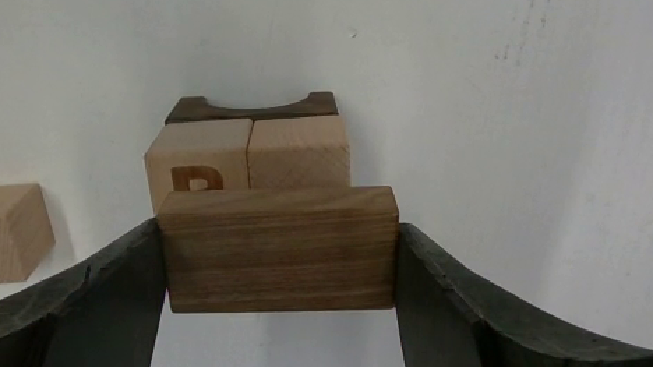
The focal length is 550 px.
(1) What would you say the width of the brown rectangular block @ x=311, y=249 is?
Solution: Around 3.1 cm.
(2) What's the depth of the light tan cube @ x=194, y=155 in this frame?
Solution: Around 16.0 cm.
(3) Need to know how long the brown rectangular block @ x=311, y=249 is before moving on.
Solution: Around 5.7 cm.
